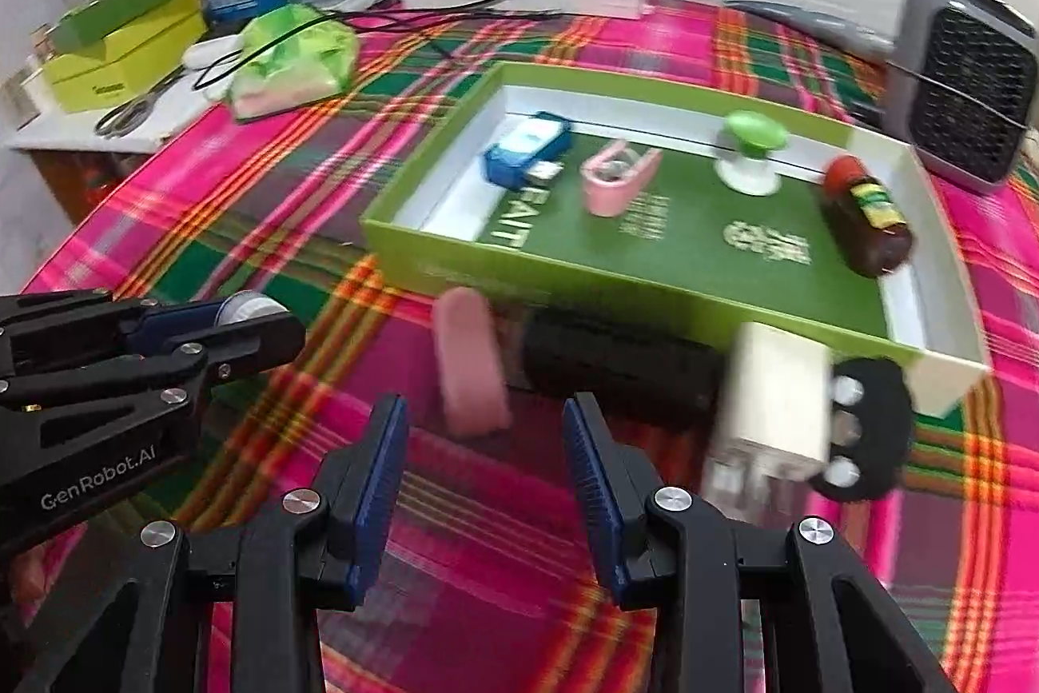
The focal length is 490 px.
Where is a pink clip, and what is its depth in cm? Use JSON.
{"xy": [471, 362], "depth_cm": 14.8}
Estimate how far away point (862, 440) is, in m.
0.112
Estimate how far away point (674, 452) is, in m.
0.140
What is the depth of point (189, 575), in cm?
6.0
